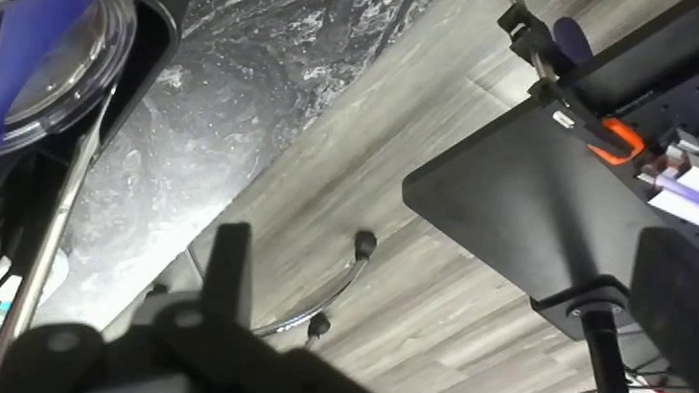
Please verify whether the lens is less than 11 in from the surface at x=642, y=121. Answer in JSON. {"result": false}
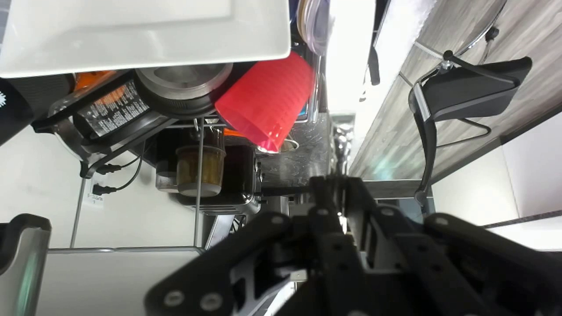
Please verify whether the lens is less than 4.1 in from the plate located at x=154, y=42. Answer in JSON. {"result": false}
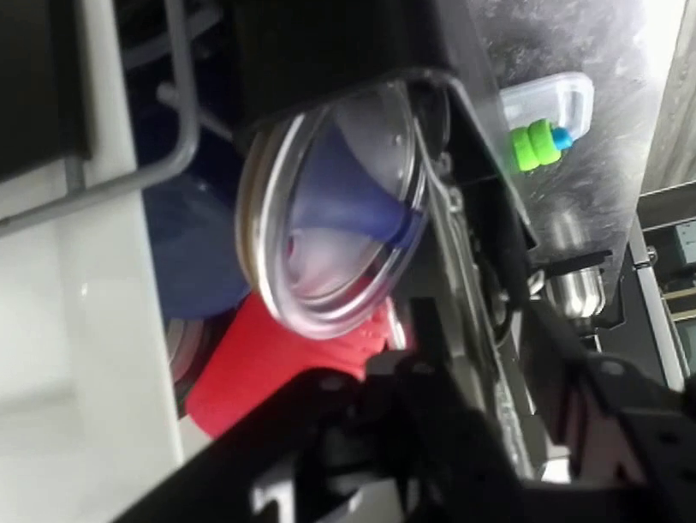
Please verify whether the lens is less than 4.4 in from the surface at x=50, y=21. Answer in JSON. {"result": false}
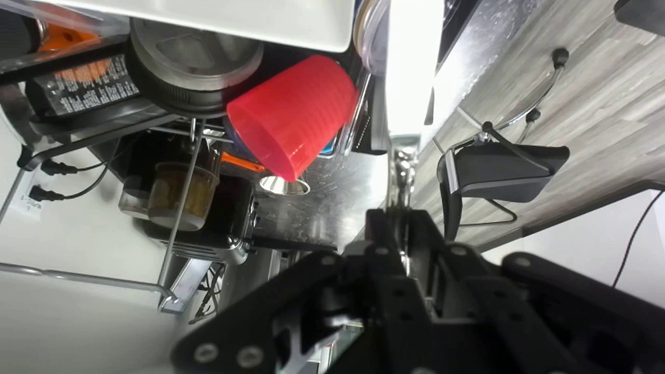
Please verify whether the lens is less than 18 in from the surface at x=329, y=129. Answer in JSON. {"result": true}
